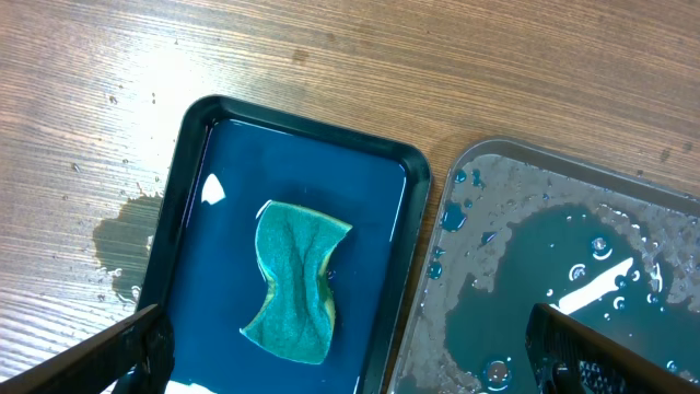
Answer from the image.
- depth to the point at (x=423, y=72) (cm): 31.3
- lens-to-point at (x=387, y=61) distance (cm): 31.0
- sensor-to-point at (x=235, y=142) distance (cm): 29.3
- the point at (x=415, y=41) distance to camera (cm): 31.3
